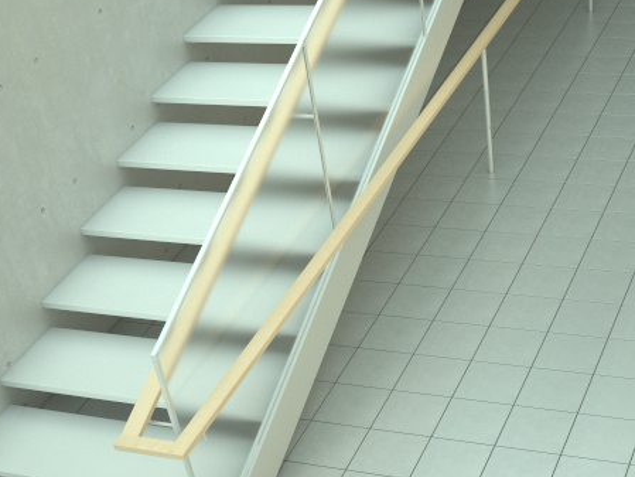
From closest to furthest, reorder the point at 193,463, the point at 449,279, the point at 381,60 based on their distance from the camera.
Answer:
the point at 193,463 → the point at 381,60 → the point at 449,279

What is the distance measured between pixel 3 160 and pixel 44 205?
0.38 metres

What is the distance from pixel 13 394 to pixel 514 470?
8.68 ft

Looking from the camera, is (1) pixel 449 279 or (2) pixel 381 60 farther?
(1) pixel 449 279

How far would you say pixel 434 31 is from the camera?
23.5 ft

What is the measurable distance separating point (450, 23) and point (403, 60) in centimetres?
72

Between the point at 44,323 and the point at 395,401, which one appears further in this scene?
the point at 44,323

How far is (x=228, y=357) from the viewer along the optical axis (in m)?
5.18

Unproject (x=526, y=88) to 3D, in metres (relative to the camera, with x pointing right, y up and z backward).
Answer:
(1.52, 1.04, -9.08)

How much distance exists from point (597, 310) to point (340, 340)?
4.60ft

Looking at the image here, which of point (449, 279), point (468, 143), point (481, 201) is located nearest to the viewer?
point (449, 279)

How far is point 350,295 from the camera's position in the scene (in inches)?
277

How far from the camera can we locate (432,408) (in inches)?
235

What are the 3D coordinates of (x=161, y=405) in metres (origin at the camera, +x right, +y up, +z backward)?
(-0.75, -0.80, -5.83)

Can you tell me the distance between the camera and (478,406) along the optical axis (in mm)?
5925

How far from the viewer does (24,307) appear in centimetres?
639

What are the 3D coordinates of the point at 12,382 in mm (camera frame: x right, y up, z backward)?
(-1555, -736, -6191)

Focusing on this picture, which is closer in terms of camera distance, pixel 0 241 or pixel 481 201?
pixel 0 241

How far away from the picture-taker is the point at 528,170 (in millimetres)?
7999

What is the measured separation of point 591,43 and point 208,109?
324 cm

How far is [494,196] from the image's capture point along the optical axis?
7.77 m

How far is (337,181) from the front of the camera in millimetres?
6111

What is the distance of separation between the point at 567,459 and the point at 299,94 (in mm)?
2051
